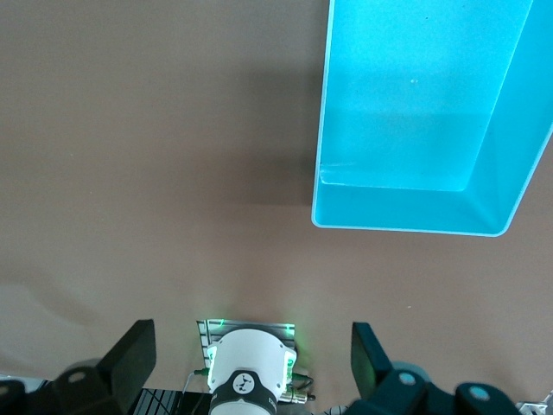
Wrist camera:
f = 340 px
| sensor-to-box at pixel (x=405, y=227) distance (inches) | 16.3 |
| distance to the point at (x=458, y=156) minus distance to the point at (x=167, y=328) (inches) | -9.1 |
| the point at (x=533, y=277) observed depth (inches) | 22.0 |
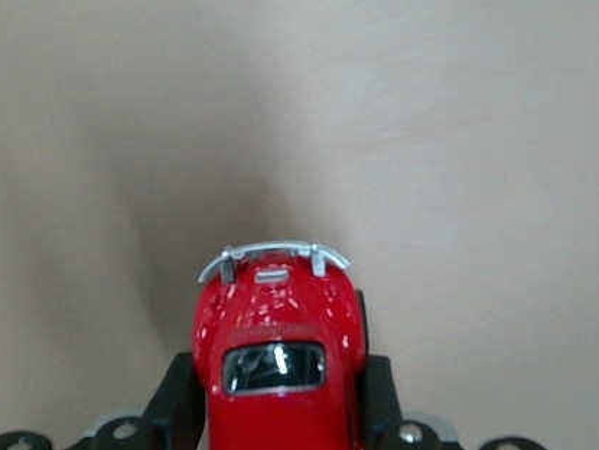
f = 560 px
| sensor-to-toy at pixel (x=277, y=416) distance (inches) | 5.2 |
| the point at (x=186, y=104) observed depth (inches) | 7.9 |
